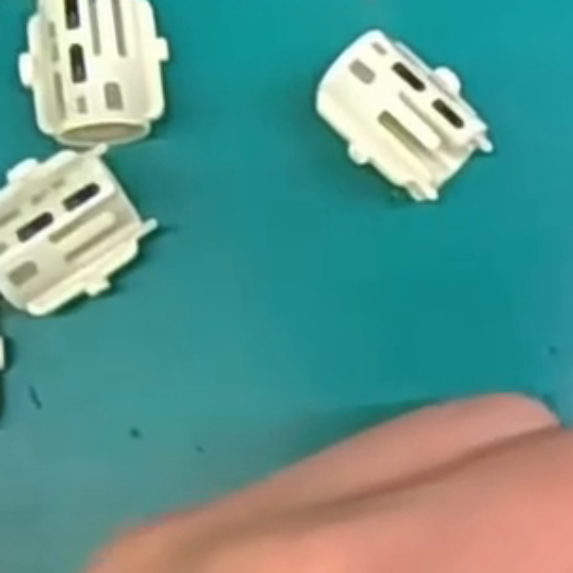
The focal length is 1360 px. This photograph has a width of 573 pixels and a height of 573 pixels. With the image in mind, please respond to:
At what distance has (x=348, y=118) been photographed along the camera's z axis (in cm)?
19.1

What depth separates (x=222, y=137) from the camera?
20.4cm

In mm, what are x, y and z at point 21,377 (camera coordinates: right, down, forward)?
(-39, 13, 202)

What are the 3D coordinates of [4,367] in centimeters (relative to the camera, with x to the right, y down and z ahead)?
(-4.1, 1.2, 20.0)

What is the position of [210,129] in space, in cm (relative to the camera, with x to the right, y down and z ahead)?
(-1.1, -2.3, 20.3)

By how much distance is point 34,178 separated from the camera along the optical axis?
0.194 meters

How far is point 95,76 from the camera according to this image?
19.2cm

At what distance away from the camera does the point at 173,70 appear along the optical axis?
201mm

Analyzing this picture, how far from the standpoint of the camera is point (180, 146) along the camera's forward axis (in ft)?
0.665

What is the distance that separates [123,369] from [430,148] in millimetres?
56

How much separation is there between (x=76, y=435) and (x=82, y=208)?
3.4cm

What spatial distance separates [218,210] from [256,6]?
1.21 inches

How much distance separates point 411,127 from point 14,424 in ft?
0.236

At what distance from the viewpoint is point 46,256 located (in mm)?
191

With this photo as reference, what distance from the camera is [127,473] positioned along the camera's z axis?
0.653ft

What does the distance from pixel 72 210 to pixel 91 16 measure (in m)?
0.028

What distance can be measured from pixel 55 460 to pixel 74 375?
1.3cm

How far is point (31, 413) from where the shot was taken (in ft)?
0.659
